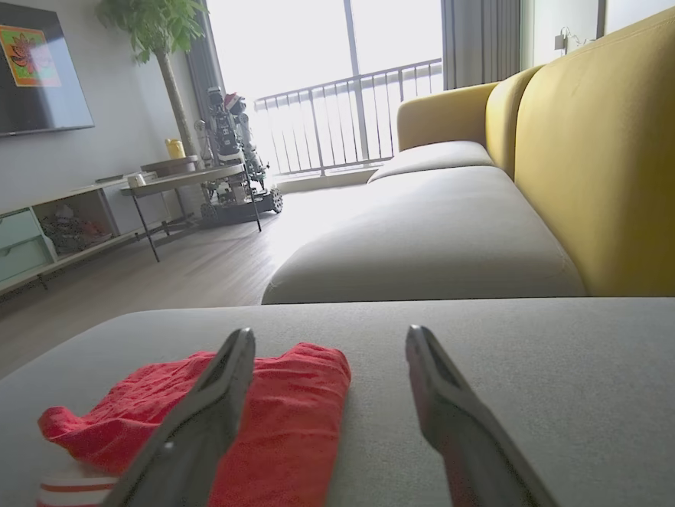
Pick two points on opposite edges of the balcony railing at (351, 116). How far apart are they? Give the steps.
Actual span ≈ 78.6 cm
Edges: (343, 78), (362, 165)
Apparent span = √((362 - 343)² + (165 - 78)²) = 89 px
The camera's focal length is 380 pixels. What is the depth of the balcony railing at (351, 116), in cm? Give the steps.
Distance from the camera = focal length · actual span / apparent span = 380 · 78.6 / 89 = 335.6 cm
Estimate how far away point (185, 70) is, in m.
3.466
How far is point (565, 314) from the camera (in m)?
0.383
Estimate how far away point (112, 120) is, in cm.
277.8
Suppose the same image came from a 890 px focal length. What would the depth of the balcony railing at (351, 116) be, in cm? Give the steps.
Distance from the camera = focal length · actual span / apparent span = 890 · 78.6 / 89 = 786.0 cm
